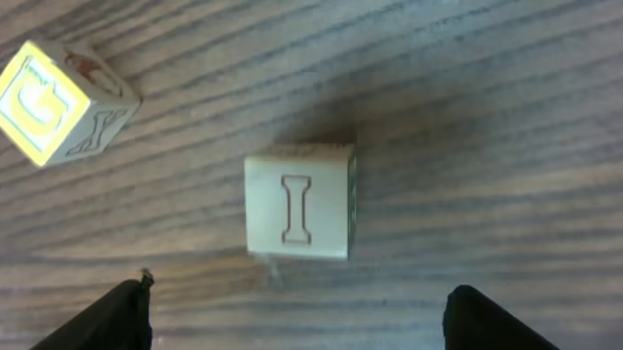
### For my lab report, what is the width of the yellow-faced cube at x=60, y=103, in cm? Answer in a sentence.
For the yellow-faced cube at x=60, y=103, the width is 4.1cm.

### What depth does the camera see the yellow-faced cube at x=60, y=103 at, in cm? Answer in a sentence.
The yellow-faced cube at x=60, y=103 appears at a camera distance of 14.0cm.

